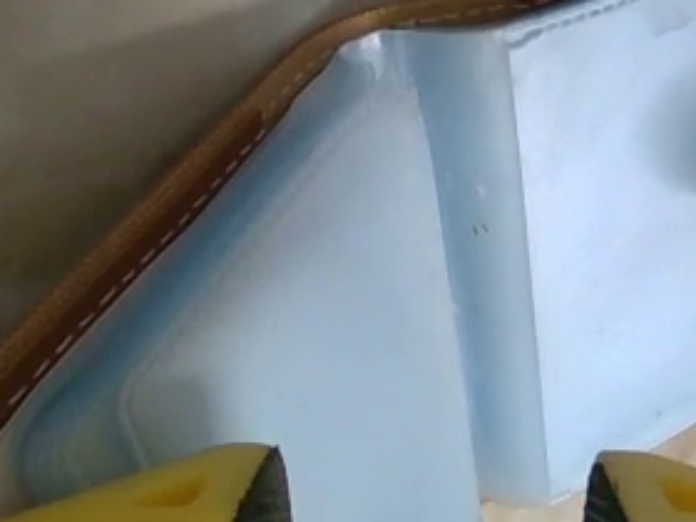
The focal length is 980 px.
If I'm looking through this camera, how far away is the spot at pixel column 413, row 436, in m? 0.141 metres
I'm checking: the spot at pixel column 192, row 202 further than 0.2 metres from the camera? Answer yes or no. No
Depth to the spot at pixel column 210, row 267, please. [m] 0.101 metres
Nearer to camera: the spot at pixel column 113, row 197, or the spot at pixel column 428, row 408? The spot at pixel column 113, row 197
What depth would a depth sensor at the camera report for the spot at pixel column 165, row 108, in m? 0.108 metres
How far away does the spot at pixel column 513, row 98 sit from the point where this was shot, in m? 0.123 metres
